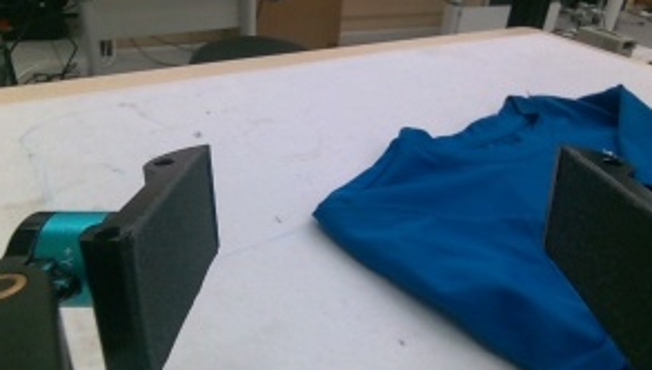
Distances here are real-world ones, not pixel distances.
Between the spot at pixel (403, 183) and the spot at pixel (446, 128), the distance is 0.108 metres.
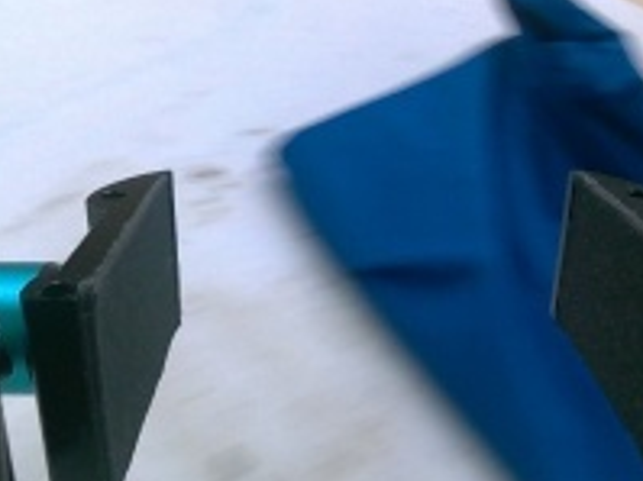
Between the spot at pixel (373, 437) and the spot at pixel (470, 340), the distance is 0.044 metres.
